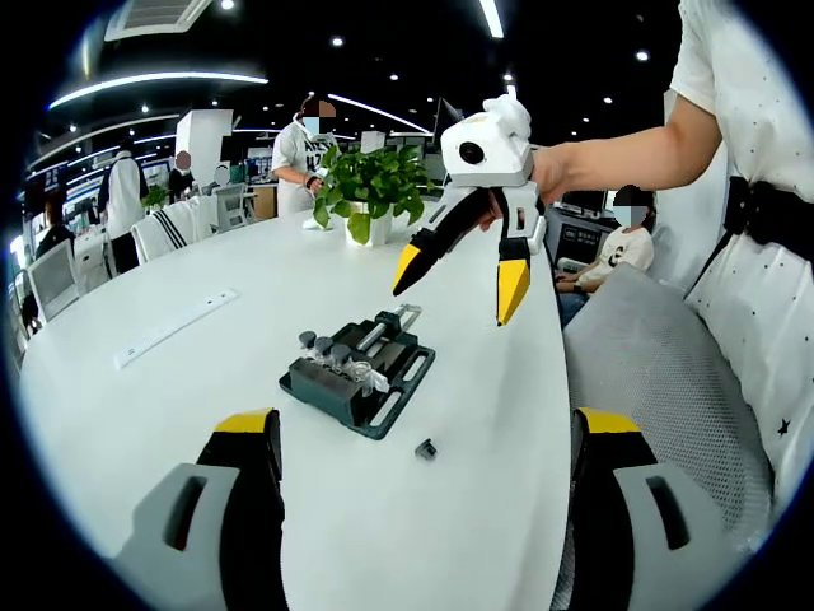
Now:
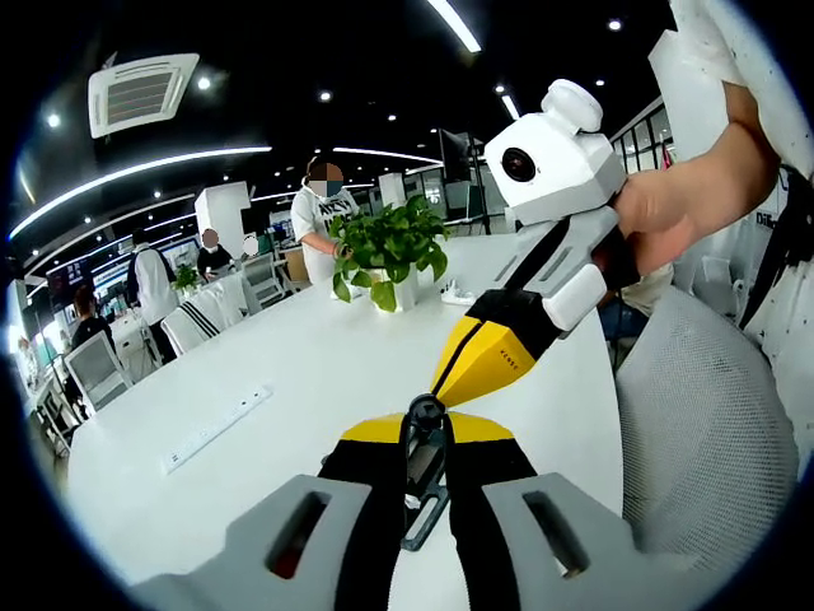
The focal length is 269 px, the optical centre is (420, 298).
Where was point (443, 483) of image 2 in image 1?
[407, 378]
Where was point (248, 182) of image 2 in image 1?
[235, 112]
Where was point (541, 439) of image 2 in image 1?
[494, 360]
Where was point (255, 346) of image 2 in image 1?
[223, 258]
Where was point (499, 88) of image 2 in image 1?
[507, 76]
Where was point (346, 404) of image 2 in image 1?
[314, 309]
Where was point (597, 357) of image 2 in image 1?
[547, 314]
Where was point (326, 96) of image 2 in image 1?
[338, 41]
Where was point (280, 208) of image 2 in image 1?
[258, 144]
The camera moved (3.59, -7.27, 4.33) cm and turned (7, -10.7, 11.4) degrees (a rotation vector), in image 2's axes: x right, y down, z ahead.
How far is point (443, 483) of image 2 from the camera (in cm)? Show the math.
In image 1: (407, 378)
Lens distortion: too large to triangulate
Estimated depth ≈ 23.7 cm
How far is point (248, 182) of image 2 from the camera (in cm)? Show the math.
In image 1: (235, 112)
Lens distortion: too large to triangulate
Estimated depth ≈ 468.5 cm
